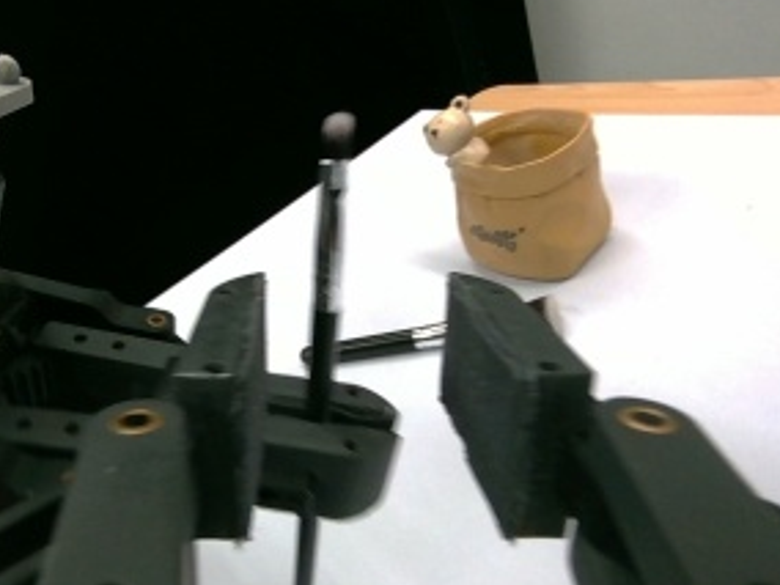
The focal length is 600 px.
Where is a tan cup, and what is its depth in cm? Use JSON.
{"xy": [531, 196], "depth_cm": 30.7}
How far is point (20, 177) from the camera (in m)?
1.006
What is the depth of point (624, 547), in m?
0.059
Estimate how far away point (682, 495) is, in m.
0.056
